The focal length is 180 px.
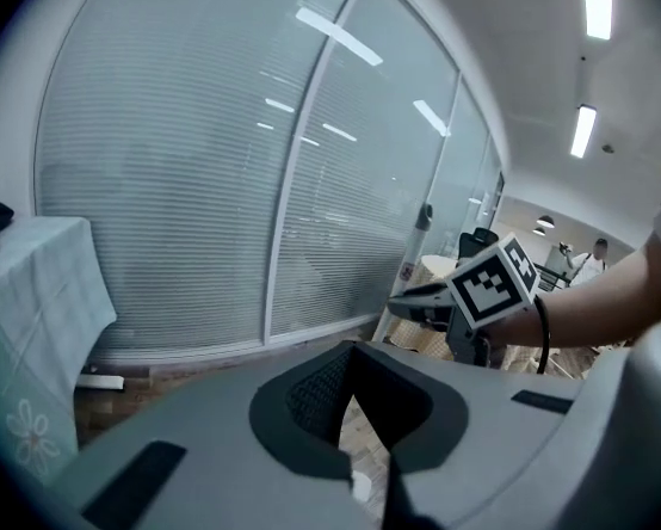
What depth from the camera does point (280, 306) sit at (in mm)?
1021

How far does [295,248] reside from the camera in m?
0.903

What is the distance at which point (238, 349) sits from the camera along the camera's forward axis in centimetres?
96.0

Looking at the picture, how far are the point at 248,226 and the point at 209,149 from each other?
0.334 meters

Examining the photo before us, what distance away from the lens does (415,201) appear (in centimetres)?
120.5

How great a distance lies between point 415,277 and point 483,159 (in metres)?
2.016

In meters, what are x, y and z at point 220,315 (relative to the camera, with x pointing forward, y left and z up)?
(0.838, 0.555, -0.257)

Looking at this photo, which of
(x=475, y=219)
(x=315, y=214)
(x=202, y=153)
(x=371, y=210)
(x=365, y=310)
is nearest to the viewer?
(x=202, y=153)

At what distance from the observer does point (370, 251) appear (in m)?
1.204

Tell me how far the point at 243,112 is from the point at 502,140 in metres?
3.483

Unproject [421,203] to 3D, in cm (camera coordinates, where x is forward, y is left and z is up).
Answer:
(125.6, -71.1, 48.2)

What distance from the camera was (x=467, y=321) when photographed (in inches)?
6.18

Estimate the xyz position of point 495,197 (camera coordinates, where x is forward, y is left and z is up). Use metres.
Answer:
(2.496, -3.147, 1.276)

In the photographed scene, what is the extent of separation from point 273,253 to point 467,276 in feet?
2.604

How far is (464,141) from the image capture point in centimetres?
121.2

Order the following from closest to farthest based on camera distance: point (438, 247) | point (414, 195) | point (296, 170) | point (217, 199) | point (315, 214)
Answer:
point (217, 199)
point (296, 170)
point (315, 214)
point (414, 195)
point (438, 247)

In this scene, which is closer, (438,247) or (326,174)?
(326,174)

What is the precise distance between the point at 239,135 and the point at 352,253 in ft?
2.812

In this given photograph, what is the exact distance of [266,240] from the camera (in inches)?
31.56

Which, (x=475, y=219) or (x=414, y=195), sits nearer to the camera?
(x=414, y=195)

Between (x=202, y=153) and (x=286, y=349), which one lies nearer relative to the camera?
(x=202, y=153)

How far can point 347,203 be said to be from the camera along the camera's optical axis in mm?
937

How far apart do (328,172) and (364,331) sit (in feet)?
4.025
